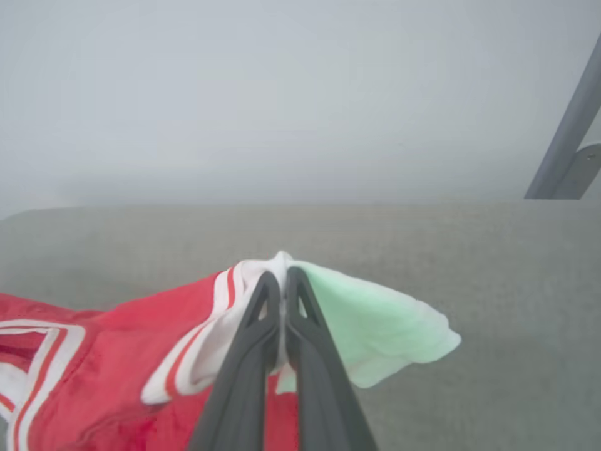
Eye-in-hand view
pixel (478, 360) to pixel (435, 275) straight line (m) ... 0.075
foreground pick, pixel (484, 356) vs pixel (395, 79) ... pixel (484, 356)
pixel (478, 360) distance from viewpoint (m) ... 0.239
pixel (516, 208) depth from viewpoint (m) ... 0.309
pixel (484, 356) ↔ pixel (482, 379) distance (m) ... 0.018
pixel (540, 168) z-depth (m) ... 0.409
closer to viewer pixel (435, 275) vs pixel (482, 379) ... pixel (482, 379)
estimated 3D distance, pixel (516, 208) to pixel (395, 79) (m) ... 0.183
